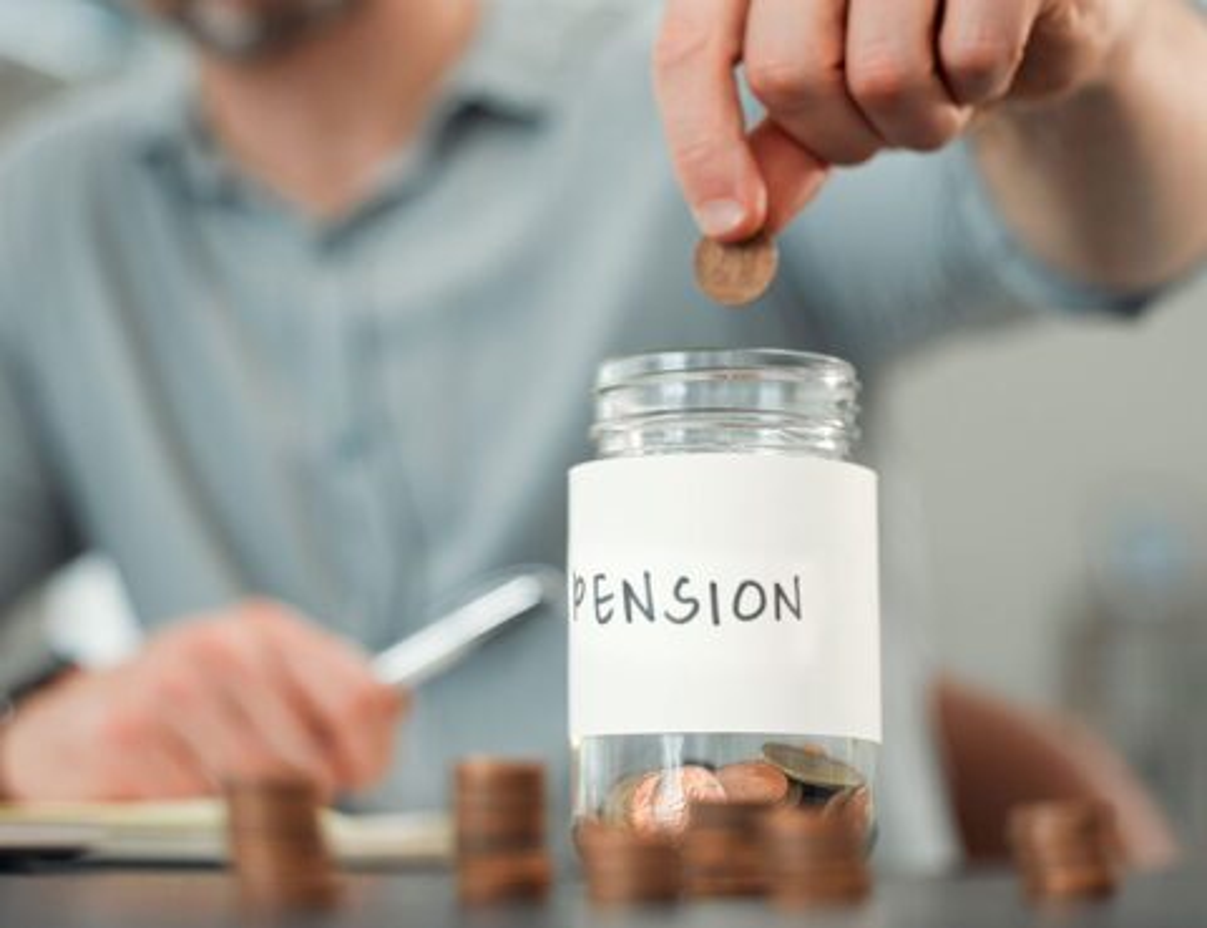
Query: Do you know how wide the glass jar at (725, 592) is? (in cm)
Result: Around 6.8 centimetres, I'd say.
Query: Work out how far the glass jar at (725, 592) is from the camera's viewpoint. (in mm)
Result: I'd say 678 millimetres.
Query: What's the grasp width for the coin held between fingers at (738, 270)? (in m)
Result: Something like 0.018 metres.
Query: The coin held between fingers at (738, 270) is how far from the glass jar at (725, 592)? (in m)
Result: Around 0.073 metres.
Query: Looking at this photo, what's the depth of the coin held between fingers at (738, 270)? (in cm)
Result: 69.3 centimetres or so.
